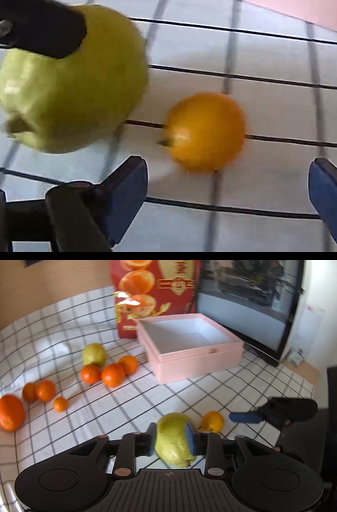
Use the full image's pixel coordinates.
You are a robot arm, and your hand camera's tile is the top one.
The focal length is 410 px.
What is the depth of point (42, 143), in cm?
14.7
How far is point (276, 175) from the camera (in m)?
0.176
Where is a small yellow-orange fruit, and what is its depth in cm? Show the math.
Pixel: (204, 133)
Endpoints: (162, 133), (246, 133)
Span in the image = 246 - 162 = 84 px
Real span: about 3.3 cm
Depth = focal length * real span / span in the image = 410 * 3.3 / 84 = 16.1 cm
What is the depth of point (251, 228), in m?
0.157
